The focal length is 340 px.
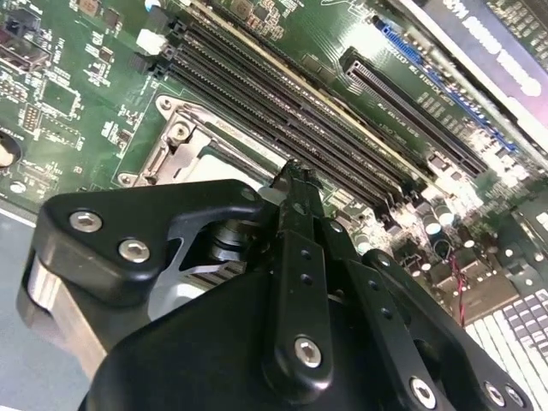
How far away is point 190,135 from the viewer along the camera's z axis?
17.0 cm

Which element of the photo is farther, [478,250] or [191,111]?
[478,250]

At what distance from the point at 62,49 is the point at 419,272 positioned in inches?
9.01

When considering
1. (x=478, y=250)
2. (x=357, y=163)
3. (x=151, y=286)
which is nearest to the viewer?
(x=151, y=286)

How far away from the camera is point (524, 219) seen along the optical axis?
186mm

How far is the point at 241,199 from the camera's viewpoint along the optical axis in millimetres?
106

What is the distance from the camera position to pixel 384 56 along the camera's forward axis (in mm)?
147

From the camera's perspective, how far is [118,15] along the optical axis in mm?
142

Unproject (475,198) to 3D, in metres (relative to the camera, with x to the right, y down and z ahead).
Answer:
(0.115, -0.003, 0.190)

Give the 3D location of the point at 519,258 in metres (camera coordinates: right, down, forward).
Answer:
(0.141, 0.031, 0.191)

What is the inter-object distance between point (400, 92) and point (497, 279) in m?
0.132

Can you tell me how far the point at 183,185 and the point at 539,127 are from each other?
0.099m

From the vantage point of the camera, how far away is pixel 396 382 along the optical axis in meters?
0.064

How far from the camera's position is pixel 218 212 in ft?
0.321

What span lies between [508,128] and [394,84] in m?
0.067

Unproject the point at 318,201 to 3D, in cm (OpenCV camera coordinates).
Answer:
(1.8, -0.1, 13.6)

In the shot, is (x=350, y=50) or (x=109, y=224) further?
(x=350, y=50)

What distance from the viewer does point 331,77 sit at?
15.4cm

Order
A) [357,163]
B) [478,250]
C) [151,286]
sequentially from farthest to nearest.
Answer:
[478,250] → [357,163] → [151,286]

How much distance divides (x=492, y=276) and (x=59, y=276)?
0.737 ft

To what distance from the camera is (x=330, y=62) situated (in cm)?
15.0

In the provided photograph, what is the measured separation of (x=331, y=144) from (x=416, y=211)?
0.057 meters

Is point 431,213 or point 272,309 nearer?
point 272,309
